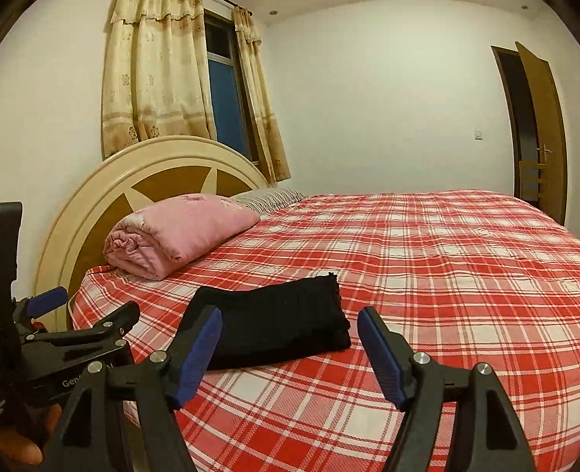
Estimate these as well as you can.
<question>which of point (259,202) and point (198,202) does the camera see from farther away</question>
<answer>Probably point (259,202).</answer>
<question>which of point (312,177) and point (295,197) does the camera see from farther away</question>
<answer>Probably point (312,177).</answer>
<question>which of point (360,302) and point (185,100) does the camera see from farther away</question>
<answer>Probably point (185,100).</answer>
